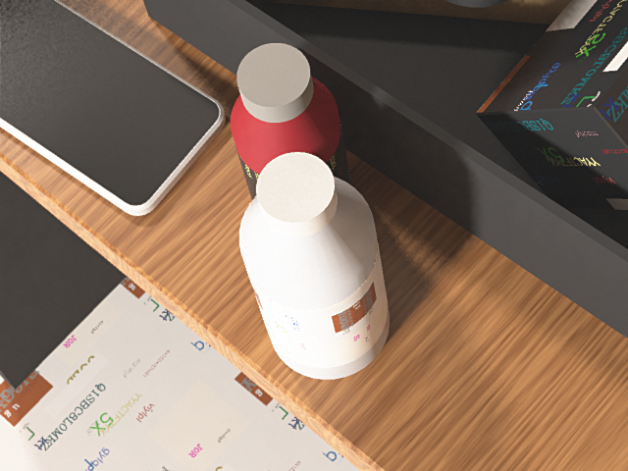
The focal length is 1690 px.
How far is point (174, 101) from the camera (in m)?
0.814
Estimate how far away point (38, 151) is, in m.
0.816
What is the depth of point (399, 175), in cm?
78.2
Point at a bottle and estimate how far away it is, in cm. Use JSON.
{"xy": [315, 268], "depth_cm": 66.1}
